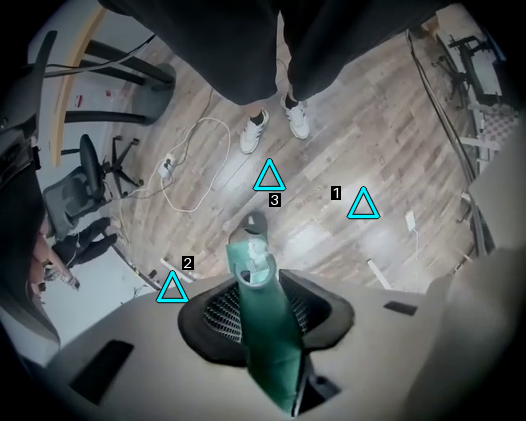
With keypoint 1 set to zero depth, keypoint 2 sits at 9.8 inches.
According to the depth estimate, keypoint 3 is 30.9 inches from the camera.
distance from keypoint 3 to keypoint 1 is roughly 29.3 inches
